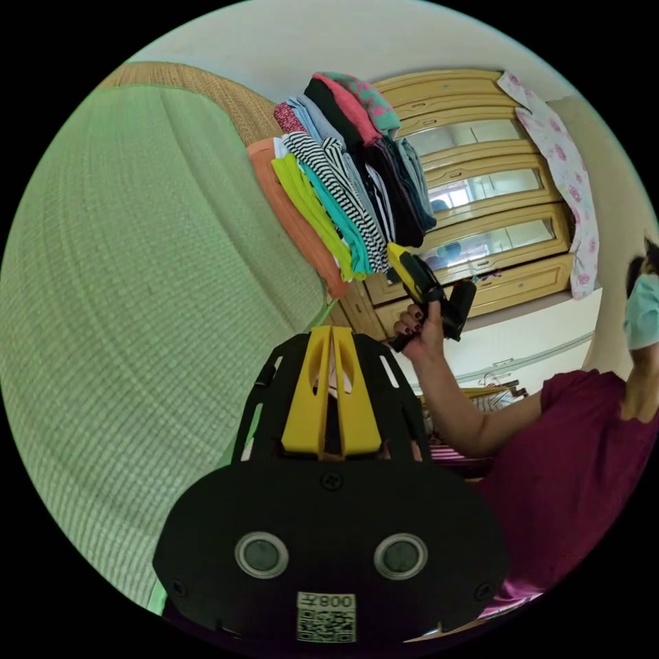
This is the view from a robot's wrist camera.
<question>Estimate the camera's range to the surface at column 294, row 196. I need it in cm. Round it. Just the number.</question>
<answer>56</answer>
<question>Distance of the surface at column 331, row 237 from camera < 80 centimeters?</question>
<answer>yes</answer>
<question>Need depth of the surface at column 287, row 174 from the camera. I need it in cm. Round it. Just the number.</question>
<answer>52</answer>
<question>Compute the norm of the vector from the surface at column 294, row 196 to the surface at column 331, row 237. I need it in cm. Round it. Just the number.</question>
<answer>20</answer>
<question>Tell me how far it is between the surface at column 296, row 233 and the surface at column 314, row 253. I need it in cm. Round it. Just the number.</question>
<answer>10</answer>
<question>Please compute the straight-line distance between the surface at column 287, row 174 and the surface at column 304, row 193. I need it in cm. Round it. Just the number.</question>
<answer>10</answer>
